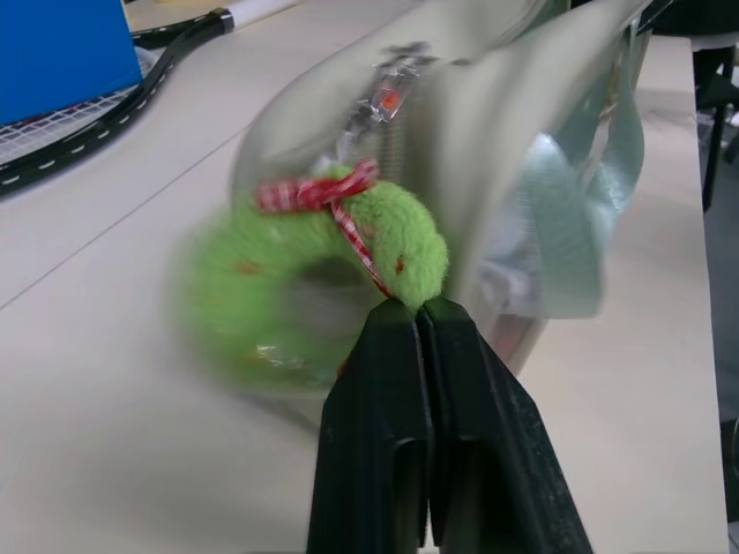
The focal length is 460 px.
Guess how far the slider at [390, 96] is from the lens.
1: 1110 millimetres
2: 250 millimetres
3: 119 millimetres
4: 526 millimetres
3
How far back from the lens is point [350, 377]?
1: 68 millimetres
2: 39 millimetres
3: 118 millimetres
1
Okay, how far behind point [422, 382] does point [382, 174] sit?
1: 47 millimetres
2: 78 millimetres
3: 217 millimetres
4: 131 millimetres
1
